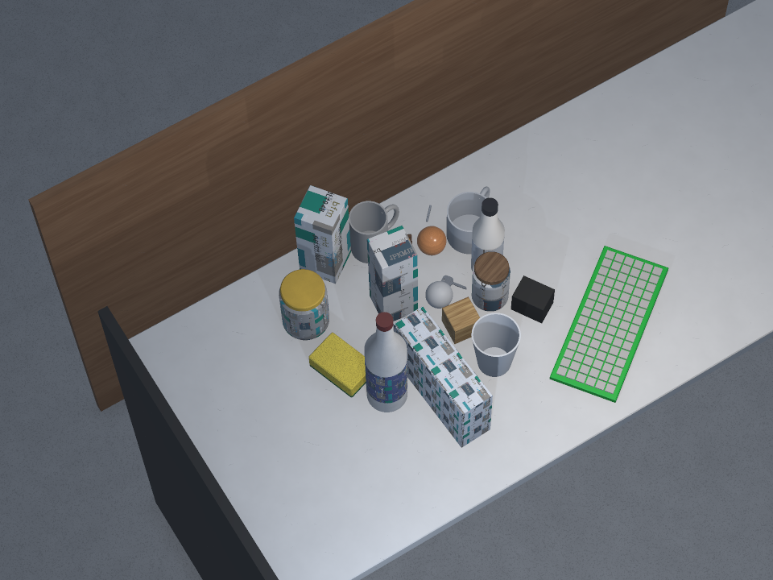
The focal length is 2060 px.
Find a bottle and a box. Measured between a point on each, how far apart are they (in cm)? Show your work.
Bottle: at (487, 231), depth ≈ 378.5 cm
Box: at (532, 299), depth ≈ 384.3 cm
Difference across the image ≈ 15.2 cm
Depth difference = 384.3 - 378.5 = 5.8 cm
Distance = sqrt(difference across the image^2 + depth difference^2) = sqrt(15.2^2 + 5.8^2) = 16.3 cm
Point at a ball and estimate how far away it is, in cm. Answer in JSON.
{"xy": [431, 240], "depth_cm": 390.8}
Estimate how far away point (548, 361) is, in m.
3.844
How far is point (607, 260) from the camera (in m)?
3.923
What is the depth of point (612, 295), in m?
3.888
